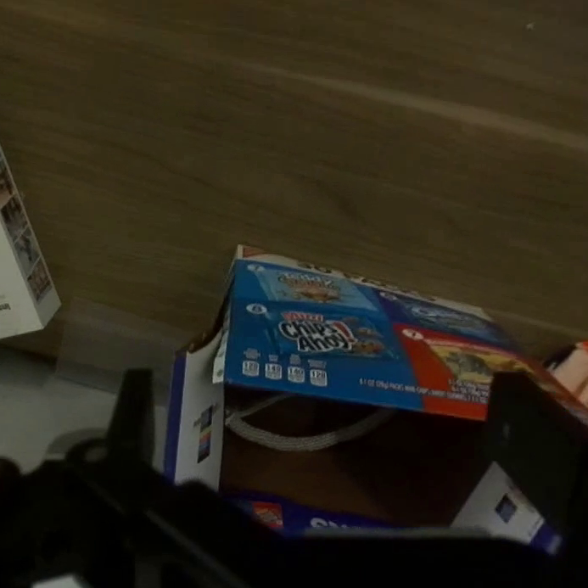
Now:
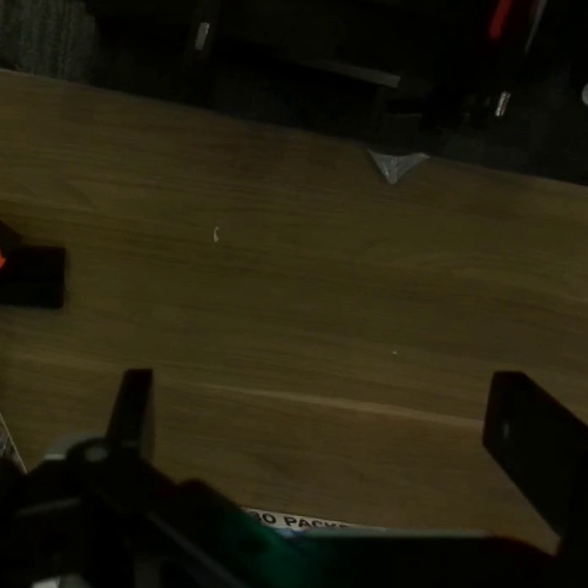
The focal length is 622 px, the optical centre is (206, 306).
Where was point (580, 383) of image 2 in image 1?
out of view
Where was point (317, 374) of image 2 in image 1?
[410, 56]
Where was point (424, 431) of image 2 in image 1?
[555, 162]
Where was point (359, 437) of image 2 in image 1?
[459, 164]
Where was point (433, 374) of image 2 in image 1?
[583, 67]
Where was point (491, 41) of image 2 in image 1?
out of view
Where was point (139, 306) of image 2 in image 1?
out of view
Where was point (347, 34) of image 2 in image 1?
out of view
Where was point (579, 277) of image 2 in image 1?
out of view
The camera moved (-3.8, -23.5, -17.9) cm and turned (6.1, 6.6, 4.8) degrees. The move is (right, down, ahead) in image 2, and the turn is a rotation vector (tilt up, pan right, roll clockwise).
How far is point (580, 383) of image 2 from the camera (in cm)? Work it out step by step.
Match in image 1: out of view, so can't triangulate
Estimated depth ~ 72.9 cm
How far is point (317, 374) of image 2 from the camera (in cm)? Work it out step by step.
Match in image 1: (410, 56)
Lens distortion: small
With the camera's turn undone = (410, 56) rotated by (-6.1, -6.6, -4.8) degrees = (310, 124)
Shift in y = 124 - 374 = -250 px
Pixels from centre = 124 - 306 = -182 px
Depth = (focal length * move down - pixels from centre * move ahead) / shift = (622 * (-23.5) - (-182) * (-17.9)) / (-250) = (-14617 - 3257.8) / (-250) = -17874.8 / (-250) = 71.5 cm
